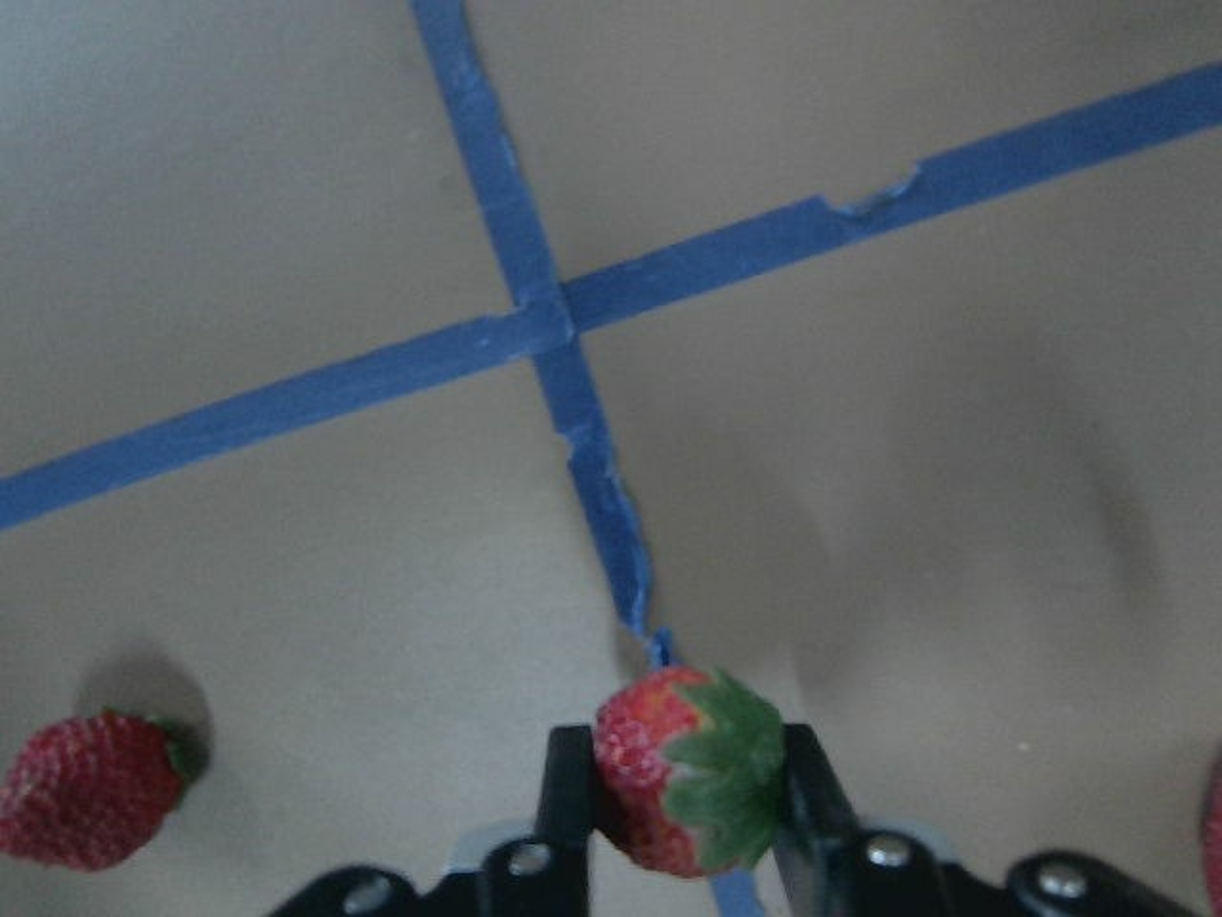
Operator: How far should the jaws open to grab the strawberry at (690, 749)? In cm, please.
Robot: 2.8 cm
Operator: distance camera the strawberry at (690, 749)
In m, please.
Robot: 0.132 m
